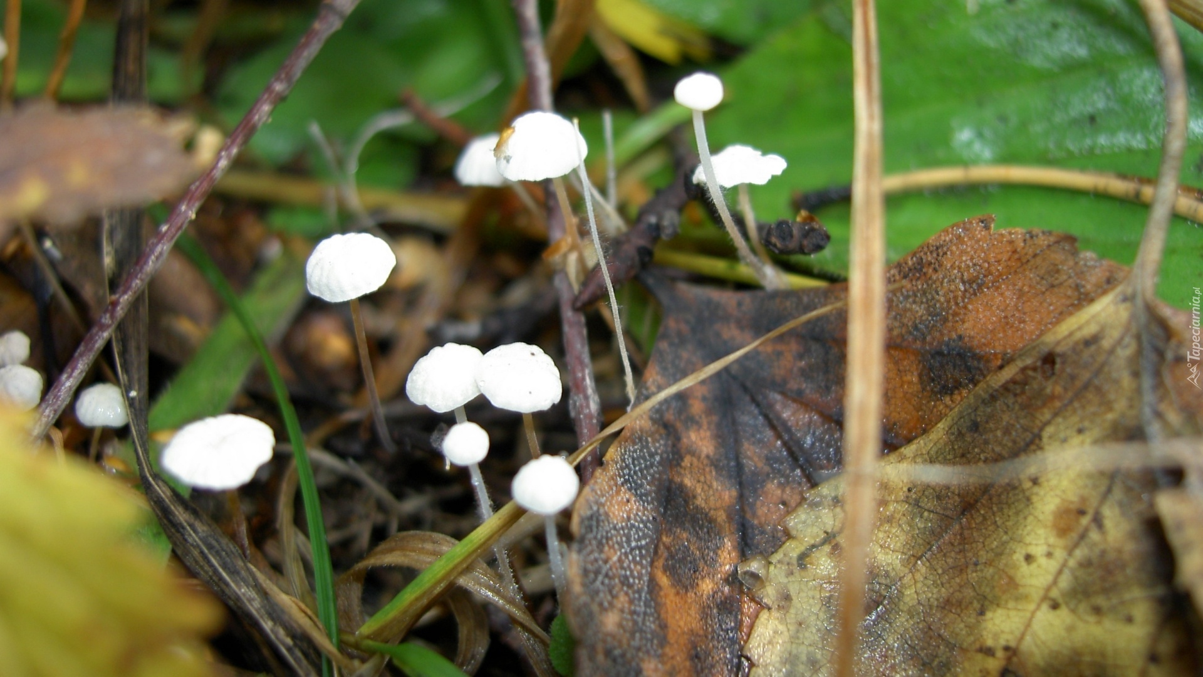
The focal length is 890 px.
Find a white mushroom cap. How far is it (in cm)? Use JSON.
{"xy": [219, 451], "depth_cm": 8.8}
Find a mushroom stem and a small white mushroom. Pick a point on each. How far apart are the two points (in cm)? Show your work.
Mushroom stem: pixel (606, 278), depth ~ 9.9 cm
Small white mushroom: pixel (350, 283), depth ~ 9.7 cm
Offset in the image plane ~ 2.8 cm
Depth offset = 9.9 - 9.7 = 0.2 cm
Distance = sqrt(offset in the image plane**2 + depth offset**2) = sqrt(2.8**2 + 0.2**2) = 2.8 cm
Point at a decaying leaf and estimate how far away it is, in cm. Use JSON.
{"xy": [784, 430], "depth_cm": 9.8}
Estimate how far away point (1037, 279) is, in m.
0.09
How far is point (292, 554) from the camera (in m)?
0.10
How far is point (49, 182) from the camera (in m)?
0.08
